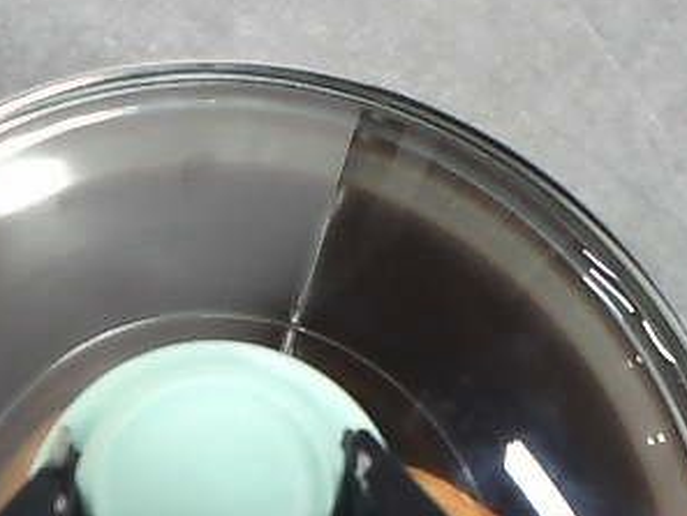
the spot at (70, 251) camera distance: 17cm.
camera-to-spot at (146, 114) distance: 18cm.
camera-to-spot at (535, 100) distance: 35cm.
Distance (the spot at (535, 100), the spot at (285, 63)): 8cm.
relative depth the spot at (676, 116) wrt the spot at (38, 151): 19cm.
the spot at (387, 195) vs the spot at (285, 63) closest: The spot at (387, 195).
